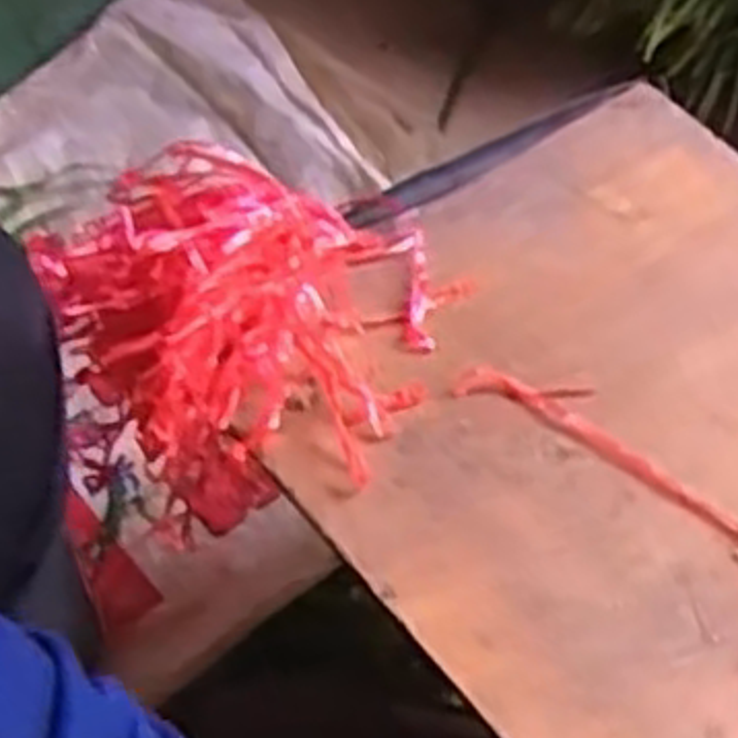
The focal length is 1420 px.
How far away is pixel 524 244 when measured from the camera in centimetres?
84.0

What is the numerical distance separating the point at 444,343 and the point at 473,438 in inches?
2.73

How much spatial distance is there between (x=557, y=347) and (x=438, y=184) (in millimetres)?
157

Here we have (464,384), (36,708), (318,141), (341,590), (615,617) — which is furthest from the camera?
(318,141)

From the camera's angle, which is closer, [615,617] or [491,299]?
[615,617]

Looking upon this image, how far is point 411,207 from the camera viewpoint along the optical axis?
0.884m

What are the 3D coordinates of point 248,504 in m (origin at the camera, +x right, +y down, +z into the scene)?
(-0.089, 0.100, 1.047)

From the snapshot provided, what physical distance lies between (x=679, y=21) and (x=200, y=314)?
598 mm

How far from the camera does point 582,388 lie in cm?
77.8

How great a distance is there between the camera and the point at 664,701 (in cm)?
66.4

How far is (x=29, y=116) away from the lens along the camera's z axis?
4.213ft

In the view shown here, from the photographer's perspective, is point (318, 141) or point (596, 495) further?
point (318, 141)

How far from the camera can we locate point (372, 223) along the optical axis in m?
0.872

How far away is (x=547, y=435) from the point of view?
0.758m

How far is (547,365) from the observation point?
0.783 meters

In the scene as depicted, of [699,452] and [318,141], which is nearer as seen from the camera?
[699,452]

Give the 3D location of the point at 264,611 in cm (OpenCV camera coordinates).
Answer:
(-7.2, 16.9, 98.2)

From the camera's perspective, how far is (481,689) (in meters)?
0.675

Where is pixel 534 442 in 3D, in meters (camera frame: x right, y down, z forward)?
(0.089, 0.039, 0.758)

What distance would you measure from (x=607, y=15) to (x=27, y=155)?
0.508 m

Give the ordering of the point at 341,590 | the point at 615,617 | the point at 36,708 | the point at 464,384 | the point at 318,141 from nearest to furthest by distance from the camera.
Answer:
the point at 36,708, the point at 615,617, the point at 464,384, the point at 341,590, the point at 318,141

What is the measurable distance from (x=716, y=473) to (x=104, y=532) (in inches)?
18.98

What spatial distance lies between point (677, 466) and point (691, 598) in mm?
79
